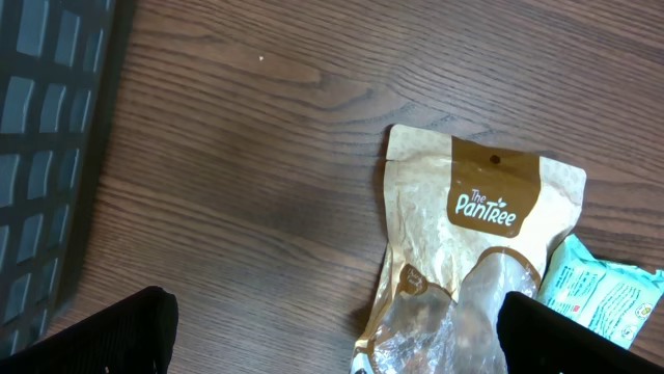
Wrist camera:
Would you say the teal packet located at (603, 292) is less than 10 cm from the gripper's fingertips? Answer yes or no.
no
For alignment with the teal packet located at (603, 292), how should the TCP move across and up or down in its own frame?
19.4 cm to the right / 10.0 cm down
